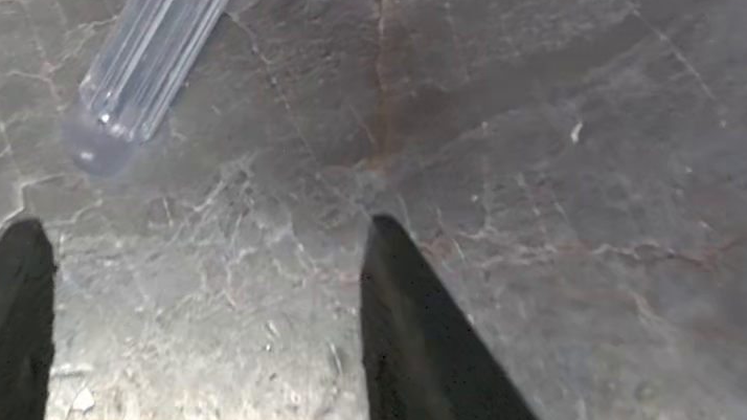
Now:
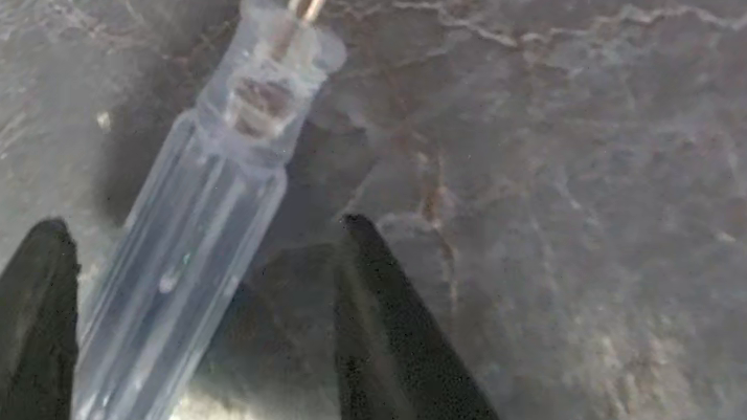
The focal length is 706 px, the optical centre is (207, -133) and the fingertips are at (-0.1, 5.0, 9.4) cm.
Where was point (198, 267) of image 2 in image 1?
out of view
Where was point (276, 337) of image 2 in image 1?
[253, 59]
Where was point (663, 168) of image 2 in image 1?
out of view
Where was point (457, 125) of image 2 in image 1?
out of view
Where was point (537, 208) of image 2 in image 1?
out of view
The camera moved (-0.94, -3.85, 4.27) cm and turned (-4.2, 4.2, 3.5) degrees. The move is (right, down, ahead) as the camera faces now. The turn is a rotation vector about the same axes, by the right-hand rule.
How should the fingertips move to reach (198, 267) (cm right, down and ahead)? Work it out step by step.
Same point in image 1: out of view, so can't triangulate
Depth ≈ 9.8 cm
Right of the camera ≈ -0.1 cm
Down from the camera ≈ 5.2 cm
Offset = (right, down, depth) − fingertips = (-0.1, 5.2, 9.8) − (-0.1, 5.0, 9.4) = (0.0, 0.2, 0.4) cm
Would closing now pinch that exact spot? yes
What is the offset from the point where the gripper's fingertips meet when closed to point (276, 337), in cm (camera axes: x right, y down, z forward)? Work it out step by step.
Same point in image 1: (253, 59)
Lens distortion: small
Without the rotation = (253, 59) rotated by (4.2, -4.2, -3.5) degrees = (211, 2)
Disparity in y = 2 − 337 = -335 px
Pixels from centre = 2 − (-133) = 135 px
Depth = (focal length × move down − pixels from centre × move ahead) / disparity = (706 × (-3.85) − 135 × 4.27) / (-335) = (-2718.1 − 576.45) / (-335) = -3294.55 / (-335) = 9.8 cm
Right of the camera ≈ 1.0 cm
Down from the camera ≈ 6.2 cm
Offset = (right, down, depth) − fingertips = (1.0, 6.2, 9.8) − (-0.1, 5.0, 9.4) = (1.1, 1.2, 0.4) cm
Would closing now pinch that exact spot? maybe
